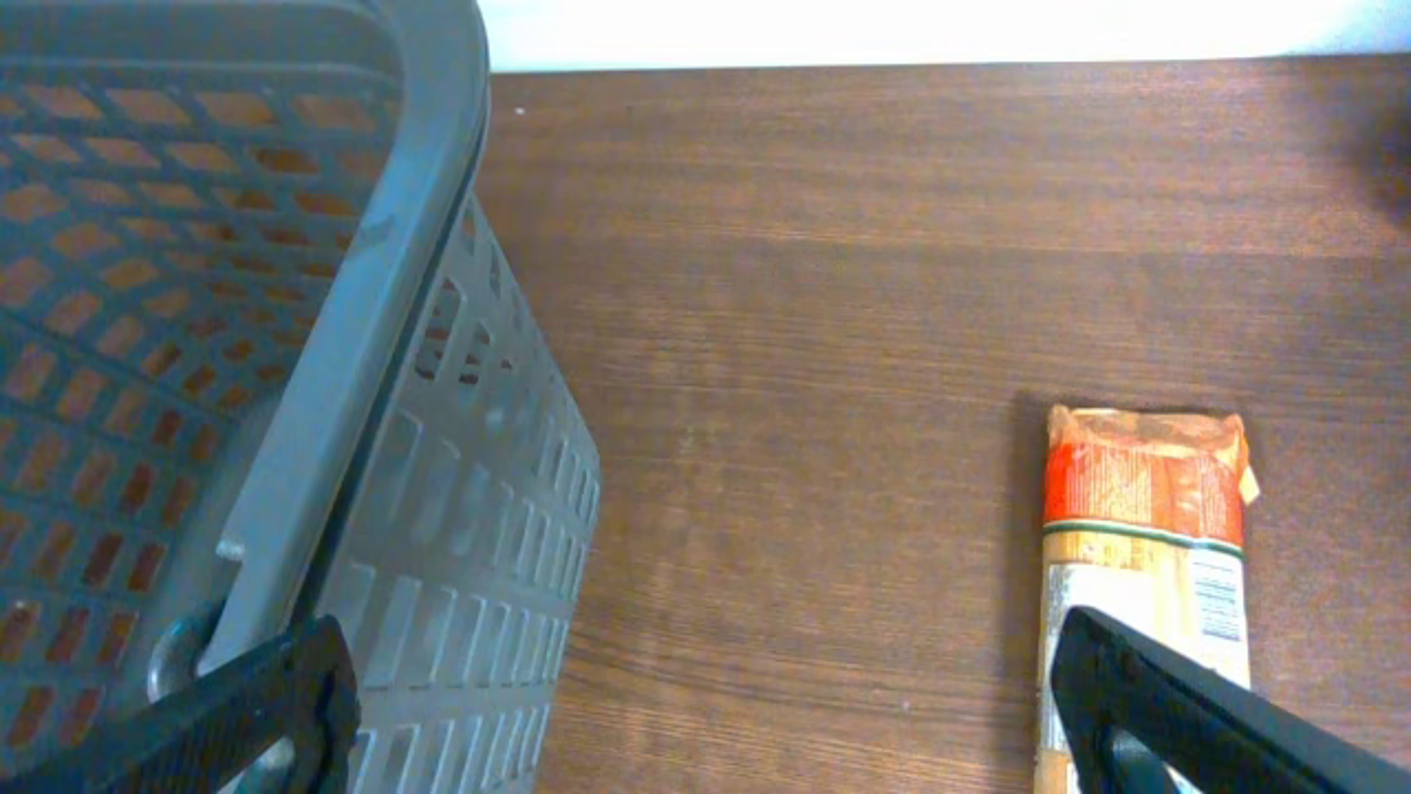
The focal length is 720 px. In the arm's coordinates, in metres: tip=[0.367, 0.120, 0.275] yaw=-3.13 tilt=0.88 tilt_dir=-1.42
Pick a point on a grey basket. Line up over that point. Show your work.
Grey basket: at (296, 444)
Going straight down, the gripper lands at: (801, 698)
Gap right in the picture ≈ -0.071 m
Gap up in the picture ≈ 0.034 m
Picture right, in the arm's axes = (cos(yaw), sin(yaw)) = (cos(-3.13), sin(-3.13)) = (-1.000, -0.012)
Picture up, in the arm's axes = (-sin(yaw), cos(yaw)) = (0.012, -1.000)
Move = gap right × picture right + gap up × picture up = -0.071 × (-1.000, -0.012) + 0.034 × (0.012, -1.000) = (0.071, -0.033) m
Target = tip + move = (0.367, 0.120) + (0.071, -0.033) = (0.438, 0.087) m
Length of the move = √(0.071² + (-0.033)²) = 0.078 m
Already lined up (within 0.02 m)? 0.078 ≥ 0.02, so no
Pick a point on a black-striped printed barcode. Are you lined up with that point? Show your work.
Black-striped printed barcode: at (1213, 576)
Going straight down, the gripper lands at: (801, 698)
Gap right in the picture ≈ 0.187 m
Gap up in the picture ≈ 0.050 m
Picture right, in the arm's axes = (cos(yaw), sin(yaw)) = (cos(-3.13), sin(-3.13)) = (-1.000, -0.012)
Picture up, in the arm's axes = (-sin(yaw), cos(yaw)) = (0.012, -1.000)
Move = gap right × picture right + gap up × picture up = 0.187 × (-1.000, -0.012) + 0.050 × (0.012, -1.000) = (-0.186, -0.052) m
Target = tip + move = (0.367, 0.120) + (-0.186, -0.052) = (0.181, 0.068) m
Length of the move = √((-0.186)² + (-0.052)²) = 0.193 m
Lined up (within 0.02 m)? 0.193 ≥ 0.02, so no
